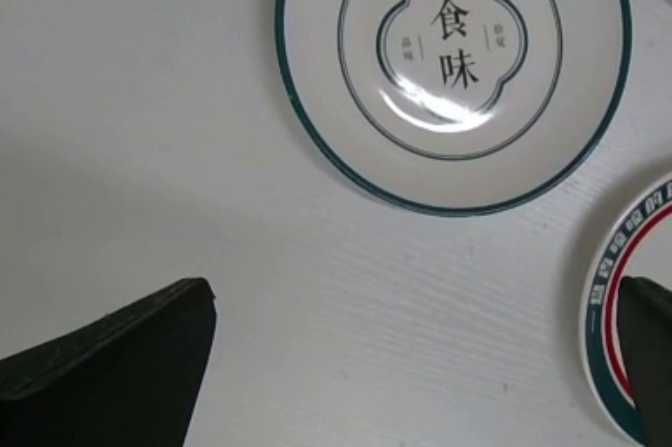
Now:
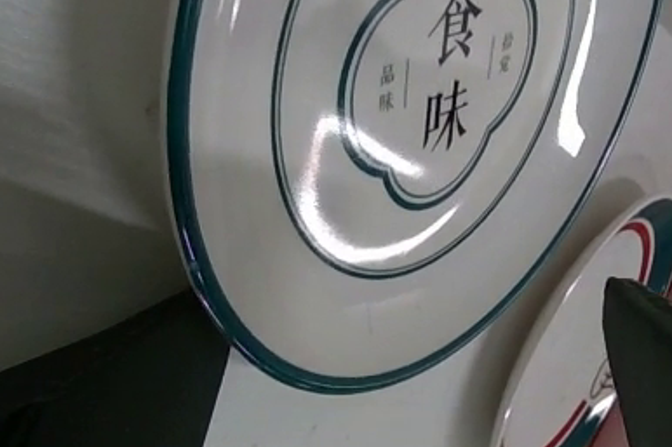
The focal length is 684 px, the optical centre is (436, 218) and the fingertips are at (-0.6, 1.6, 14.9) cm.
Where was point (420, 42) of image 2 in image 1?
[425, 27]
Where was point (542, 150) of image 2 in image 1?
[557, 102]
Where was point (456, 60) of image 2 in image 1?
[457, 37]
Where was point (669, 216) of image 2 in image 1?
out of view
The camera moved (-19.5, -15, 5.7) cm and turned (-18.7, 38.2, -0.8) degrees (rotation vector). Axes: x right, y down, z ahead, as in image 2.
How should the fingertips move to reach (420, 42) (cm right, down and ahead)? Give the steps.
Match in image 1: (425, 27)
Lens distortion: small
Without the rotation = (425, 27) rotated by (18.7, -38.2, 0.8) degrees = (-184, -381)
Disparity in x = -184 - 420 = -604 px
Pixels from centre = -184 - 436 = -620 px
Depth = (focal length * move right - pixels from centre * move ahead) / disparity = (684 * (-19.5) - (-620) * 5.7) / (-604) = (-13338 - (-3534)) / (-604) = -9804 / (-604) = 16.2 cm
Right of the camera = (x - centre x) * depth / focal length = (420 - 436) * 16.2 / 684 = -0.4 cm
Down from the camera = (y - centre y) * depth / focal length = (42 - 218) * 16.2 / 684 = -4.2 cm
Offset = (right, down, depth) - fingertips = (-0.4, -4.2, 16.2) - (-0.6, 1.6, 14.9) = (0.2, -5.8, 1.3) cm
Is that point where the fingertips would close? no
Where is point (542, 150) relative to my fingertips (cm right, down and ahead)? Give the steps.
Match in image 1: (557, 102)
Lens distortion: small
Without the rotation = (557, 102) rotated by (18.7, -38.2, 0.8) degrees = (52, -194)
Disparity in x = 52 - 542 = -490 px
Pixels from centre = 52 - 436 = -384 px
Depth = (focal length * move right - pixels from centre * move ahead) / disparity = (684 * (-19.5) - (-384) * 5.7) / (-490) = (-13338 - (-2188.8)) / (-490) = -11149.2 / (-490) = 22.8 cm
Right of the camera = (x - centre x) * depth / focal length = (542 - 436) * 22.8 / 684 = 3.5 cm
Down from the camera = (y - centre y) * depth / focal length = (150 - 218) * 22.8 / 684 = -2.3 cm
Offset = (right, down, depth) - fingertips = (3.5, -2.3, 22.8) - (-0.6, 1.6, 14.9) = (4.1, -3.9, 7.9) cm
Is that point where the fingertips would close? no
